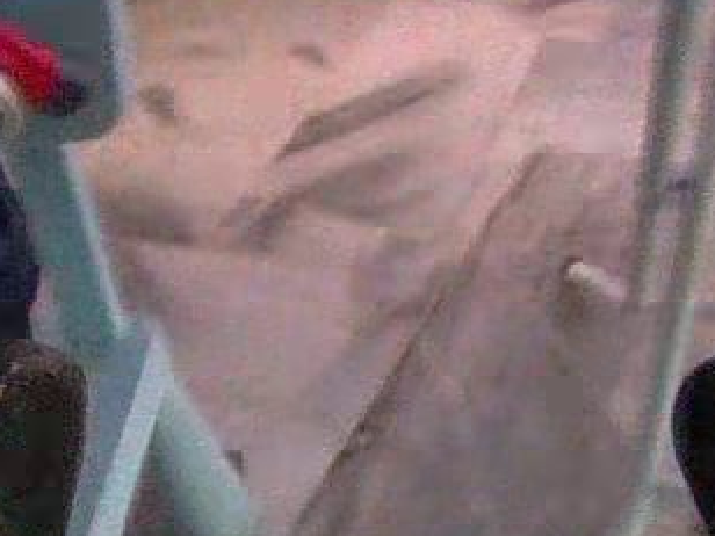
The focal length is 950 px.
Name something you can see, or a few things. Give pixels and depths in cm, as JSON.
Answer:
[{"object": "mottled stone floor", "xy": [395, 481], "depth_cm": 95.4}]

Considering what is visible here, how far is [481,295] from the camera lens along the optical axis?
114.9cm

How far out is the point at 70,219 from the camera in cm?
69.1

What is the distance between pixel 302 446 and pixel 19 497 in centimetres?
93.6

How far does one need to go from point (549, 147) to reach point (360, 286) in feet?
1.25

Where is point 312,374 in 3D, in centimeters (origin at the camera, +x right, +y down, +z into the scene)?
(-5.2, 12.4, 107.8)

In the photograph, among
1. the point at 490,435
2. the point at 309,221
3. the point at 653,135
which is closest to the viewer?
the point at 653,135

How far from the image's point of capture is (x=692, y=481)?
0.324ft

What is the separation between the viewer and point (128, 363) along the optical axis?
72.1 centimetres

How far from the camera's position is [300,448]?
1.00 meters

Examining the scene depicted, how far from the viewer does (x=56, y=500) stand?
8.9 cm

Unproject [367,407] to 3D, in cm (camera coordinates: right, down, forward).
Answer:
(1.1, 15.5, 103.3)

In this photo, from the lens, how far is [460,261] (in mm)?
1201

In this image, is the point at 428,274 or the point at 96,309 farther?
the point at 428,274

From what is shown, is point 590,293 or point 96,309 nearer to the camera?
point 96,309

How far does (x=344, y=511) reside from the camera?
93.3cm

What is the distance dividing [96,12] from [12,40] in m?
0.08

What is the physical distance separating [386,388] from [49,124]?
54.1 cm
